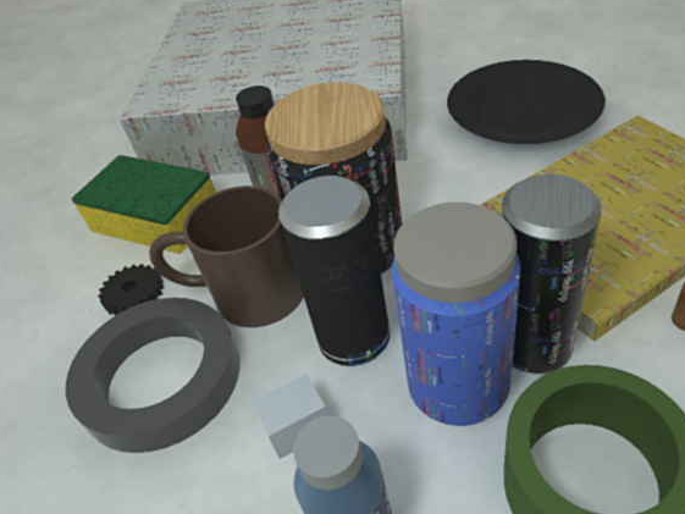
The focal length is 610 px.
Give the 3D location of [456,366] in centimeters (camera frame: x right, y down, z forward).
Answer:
(6.3, 6.1, 33.5)

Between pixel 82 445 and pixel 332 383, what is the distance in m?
0.17

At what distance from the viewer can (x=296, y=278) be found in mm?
468

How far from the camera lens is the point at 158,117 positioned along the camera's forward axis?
22.61 inches

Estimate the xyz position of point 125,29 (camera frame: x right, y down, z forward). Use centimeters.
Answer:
(-30.4, -32.0, 89.5)

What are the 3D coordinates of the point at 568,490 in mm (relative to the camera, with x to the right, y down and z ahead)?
(132, 136, 348)

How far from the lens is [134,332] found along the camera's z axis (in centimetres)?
46.5

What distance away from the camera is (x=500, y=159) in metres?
0.57

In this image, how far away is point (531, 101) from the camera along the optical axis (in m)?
0.62

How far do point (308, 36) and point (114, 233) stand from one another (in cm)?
27.9

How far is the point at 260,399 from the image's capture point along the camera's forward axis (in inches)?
15.36

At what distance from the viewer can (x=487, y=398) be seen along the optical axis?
0.36m

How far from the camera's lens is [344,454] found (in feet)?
0.90

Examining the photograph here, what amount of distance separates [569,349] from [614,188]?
17.2cm

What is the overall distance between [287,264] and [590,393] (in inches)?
8.82

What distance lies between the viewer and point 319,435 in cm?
28.2
